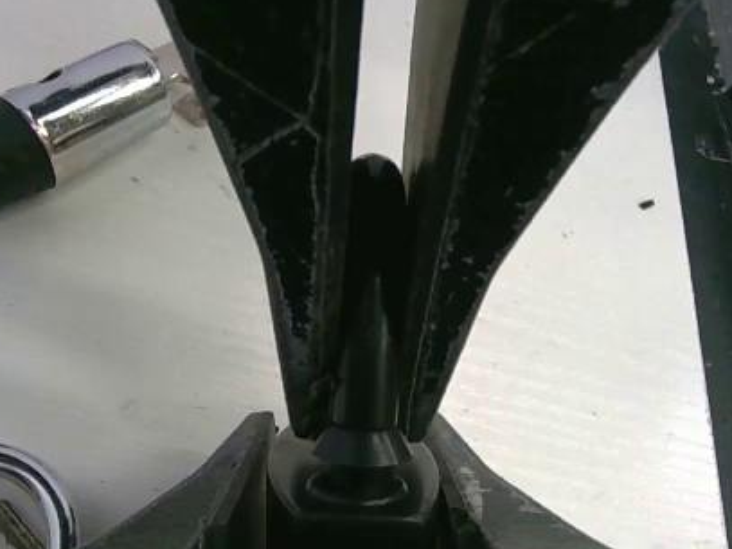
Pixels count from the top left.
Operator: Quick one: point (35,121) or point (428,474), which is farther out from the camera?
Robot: Point (35,121)
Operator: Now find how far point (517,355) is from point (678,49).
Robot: Approximately 23 cm
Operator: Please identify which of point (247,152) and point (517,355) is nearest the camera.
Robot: Point (247,152)
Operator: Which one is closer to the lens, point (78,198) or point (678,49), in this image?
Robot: Point (78,198)
